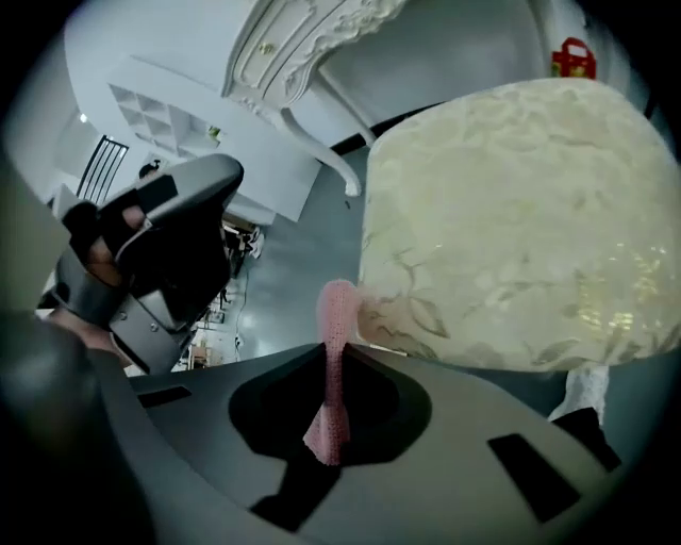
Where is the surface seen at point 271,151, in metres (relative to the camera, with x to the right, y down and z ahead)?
(-0.476, -0.837, 0.973)

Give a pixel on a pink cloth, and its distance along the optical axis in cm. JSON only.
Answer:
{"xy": [332, 362], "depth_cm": 9.8}

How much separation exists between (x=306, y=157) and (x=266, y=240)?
943mm

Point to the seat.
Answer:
(512, 224)

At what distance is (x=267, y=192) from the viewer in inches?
40.41

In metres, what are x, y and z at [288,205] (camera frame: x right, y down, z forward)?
(-0.368, -0.462, 1.148)

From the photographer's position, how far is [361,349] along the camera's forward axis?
0.095 metres

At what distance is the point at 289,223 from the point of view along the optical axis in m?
1.338

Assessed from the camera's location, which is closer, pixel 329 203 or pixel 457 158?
pixel 457 158

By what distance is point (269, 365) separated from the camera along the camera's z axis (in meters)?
0.067

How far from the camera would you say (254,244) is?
1745 mm

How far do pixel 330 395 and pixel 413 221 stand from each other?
0.134 meters

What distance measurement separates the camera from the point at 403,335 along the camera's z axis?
8.9 centimetres

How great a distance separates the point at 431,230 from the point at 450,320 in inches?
2.18

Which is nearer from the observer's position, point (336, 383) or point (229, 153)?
point (336, 383)

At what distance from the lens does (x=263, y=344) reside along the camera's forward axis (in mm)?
1184

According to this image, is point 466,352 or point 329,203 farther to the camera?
point 329,203

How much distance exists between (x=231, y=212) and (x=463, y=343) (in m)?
2.109

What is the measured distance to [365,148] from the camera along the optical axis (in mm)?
891
